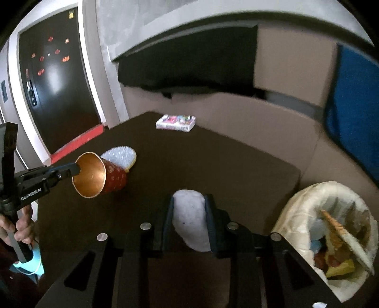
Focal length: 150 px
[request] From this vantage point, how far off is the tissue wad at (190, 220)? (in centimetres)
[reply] 10.6 cm
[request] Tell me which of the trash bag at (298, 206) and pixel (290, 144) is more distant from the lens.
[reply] pixel (290, 144)
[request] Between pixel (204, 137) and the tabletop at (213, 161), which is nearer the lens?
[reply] the tabletop at (213, 161)
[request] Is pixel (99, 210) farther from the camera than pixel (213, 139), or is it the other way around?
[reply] pixel (213, 139)
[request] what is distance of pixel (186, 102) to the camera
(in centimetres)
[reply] 41.4 cm
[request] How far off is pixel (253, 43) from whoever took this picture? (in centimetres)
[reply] 17.9 cm
